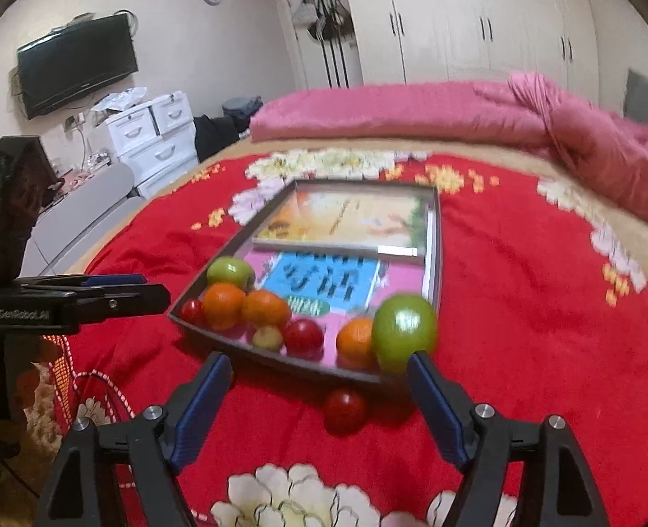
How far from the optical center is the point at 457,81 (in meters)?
0.928

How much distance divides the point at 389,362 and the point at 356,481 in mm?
81

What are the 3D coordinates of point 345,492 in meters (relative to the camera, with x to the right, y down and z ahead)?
(0.014, 0.139, 0.127)

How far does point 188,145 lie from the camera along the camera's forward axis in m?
1.398

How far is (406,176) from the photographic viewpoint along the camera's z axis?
43.5 centimetres

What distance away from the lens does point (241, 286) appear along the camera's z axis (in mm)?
256

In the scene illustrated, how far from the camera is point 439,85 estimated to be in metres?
0.928

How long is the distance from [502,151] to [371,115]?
361 millimetres

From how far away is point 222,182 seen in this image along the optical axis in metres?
0.537

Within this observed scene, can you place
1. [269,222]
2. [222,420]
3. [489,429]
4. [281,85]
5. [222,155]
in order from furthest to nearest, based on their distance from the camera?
1. [281,85]
2. [222,155]
3. [269,222]
4. [222,420]
5. [489,429]

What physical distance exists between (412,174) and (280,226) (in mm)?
247

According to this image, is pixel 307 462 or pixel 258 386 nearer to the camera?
pixel 307 462

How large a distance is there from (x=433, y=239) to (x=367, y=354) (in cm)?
17.1

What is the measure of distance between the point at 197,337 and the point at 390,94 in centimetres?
83.4

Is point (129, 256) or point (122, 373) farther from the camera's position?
point (129, 256)

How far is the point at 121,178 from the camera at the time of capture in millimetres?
1019

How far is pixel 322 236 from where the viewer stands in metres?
0.321

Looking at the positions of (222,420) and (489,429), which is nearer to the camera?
(489,429)

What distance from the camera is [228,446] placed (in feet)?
0.520

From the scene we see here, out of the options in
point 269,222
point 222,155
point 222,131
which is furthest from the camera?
point 222,131

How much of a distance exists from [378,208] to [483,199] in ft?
0.523

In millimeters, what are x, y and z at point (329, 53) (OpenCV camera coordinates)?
(76, -2485, 2575)

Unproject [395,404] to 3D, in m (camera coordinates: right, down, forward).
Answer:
(0.050, 0.097, 0.171)
